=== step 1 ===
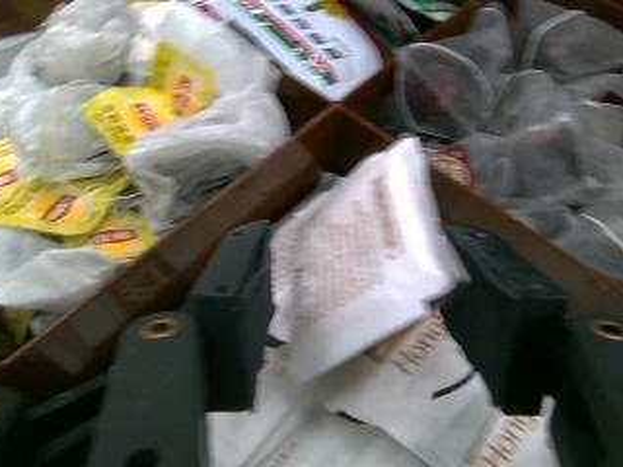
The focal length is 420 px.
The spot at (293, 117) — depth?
0.156 m from the camera.
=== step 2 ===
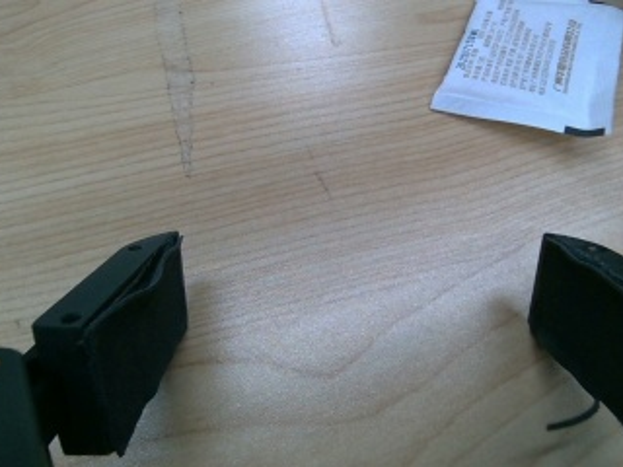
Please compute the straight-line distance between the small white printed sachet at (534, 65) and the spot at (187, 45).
Around 0.116 m.
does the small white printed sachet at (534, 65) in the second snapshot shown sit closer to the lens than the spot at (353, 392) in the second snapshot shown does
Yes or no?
no
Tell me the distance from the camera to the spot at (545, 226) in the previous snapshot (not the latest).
It's 0.143 m away.
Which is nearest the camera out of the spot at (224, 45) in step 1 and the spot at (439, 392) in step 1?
The closer one is the spot at (439, 392) in step 1.
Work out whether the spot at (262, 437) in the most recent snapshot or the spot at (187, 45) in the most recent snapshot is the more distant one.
I'd go with the spot at (187, 45) in the most recent snapshot.
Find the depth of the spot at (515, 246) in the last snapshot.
It's about 0.111 m away.
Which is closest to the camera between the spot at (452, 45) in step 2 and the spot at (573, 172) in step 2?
The spot at (573, 172) in step 2 is closer to the camera.
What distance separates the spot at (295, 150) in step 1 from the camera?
About 0.140 m.
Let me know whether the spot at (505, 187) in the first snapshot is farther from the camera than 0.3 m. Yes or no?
no
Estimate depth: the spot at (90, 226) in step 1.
0.133 m or so.
